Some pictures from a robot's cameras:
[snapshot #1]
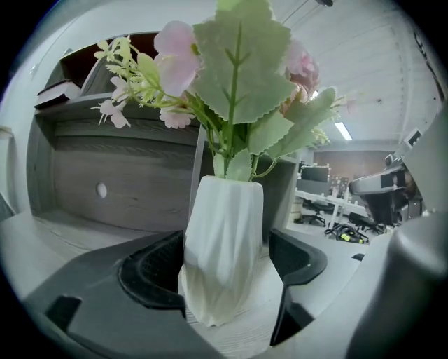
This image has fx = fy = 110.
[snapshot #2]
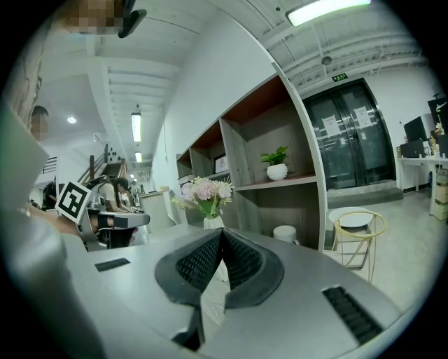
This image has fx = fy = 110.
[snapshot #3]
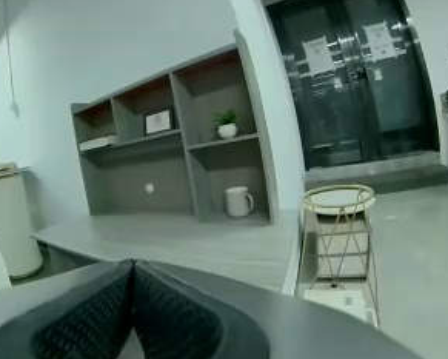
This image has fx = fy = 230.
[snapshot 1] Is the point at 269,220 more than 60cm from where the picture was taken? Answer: no
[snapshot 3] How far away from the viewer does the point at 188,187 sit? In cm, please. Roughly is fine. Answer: 99cm
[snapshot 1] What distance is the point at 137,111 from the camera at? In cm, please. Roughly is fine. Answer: 22cm
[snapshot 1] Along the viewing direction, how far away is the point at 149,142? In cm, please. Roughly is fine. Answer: 25cm
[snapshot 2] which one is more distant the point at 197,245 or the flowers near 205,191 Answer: the flowers near 205,191
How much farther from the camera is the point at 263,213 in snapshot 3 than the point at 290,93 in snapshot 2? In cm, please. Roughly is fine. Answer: 69cm
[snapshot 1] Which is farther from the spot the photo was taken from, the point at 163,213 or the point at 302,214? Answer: the point at 302,214
